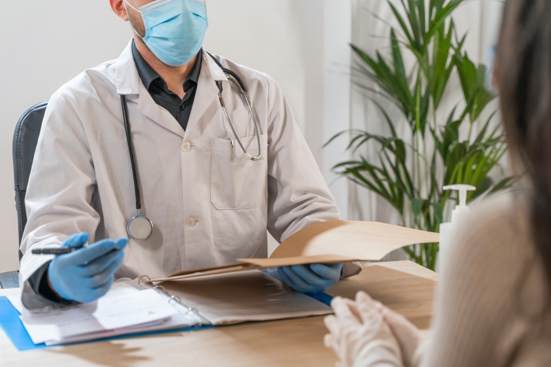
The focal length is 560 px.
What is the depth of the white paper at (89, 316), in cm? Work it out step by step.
Edges: (24, 326), (164, 298)
True size: about 25.2 cm
Apparent size = sqrt((164 - 24)^2 + (326 - 298)^2) = 143 px
Distance = focal length * true size / apparent size = 560 * 25.2 / 143 = 98.7 cm
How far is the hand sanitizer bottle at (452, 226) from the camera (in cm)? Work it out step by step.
Edges: (466, 184), (439, 273)
True size: about 18.1 cm
Apparent size = sqrt((466 - 439)^2 + (273 - 184)^2) = 93 px
Distance = focal length * true size / apparent size = 560 * 18.1 / 93 = 109.0 cm
